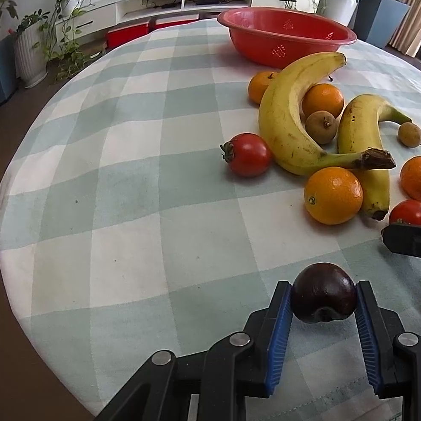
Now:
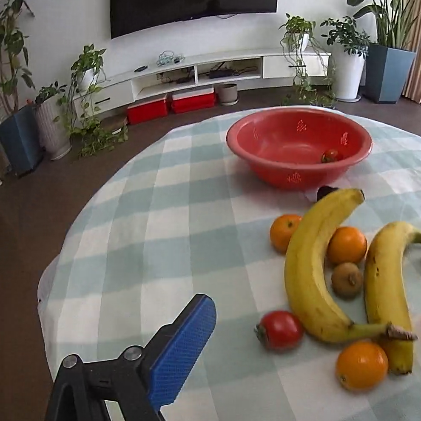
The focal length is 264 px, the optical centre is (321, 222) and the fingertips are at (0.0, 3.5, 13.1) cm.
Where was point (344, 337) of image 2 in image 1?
[315, 164]
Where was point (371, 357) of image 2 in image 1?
[343, 180]
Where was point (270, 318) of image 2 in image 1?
[239, 139]
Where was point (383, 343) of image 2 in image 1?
[358, 174]
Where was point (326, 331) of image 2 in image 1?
[296, 156]
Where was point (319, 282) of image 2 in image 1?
[294, 113]
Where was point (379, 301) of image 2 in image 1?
[354, 138]
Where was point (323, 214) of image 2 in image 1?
[304, 65]
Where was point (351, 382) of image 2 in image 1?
[319, 204]
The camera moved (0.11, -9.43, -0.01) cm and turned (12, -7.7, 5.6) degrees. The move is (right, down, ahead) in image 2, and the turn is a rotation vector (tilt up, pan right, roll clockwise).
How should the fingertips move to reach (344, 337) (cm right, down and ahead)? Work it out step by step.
Match in image 1: (315, 164)
Lens distortion: too large to triangulate
Estimated depth: about 19.1 cm
Right of the camera: about 1.8 cm
Down from the camera: about 9.0 cm
Offset = (right, down, depth) - fingertips = (1.8, 9.0, 19.1) - (0.0, 3.5, 13.1) = (1.8, 5.5, 6.0) cm
Is that point where the fingertips would close? no
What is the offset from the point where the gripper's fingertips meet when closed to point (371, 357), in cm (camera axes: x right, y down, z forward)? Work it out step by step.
Match in image 1: (343, 180)
Lens distortion: too large to triangulate
Estimated depth: about 17.2 cm
Right of the camera: about 3.6 cm
Down from the camera: about 9.9 cm
Offset = (right, down, depth) - fingertips = (3.6, 9.9, 17.2) - (0.0, 3.5, 13.1) = (3.6, 6.4, 4.1) cm
Is that point where the fingertips would close? no
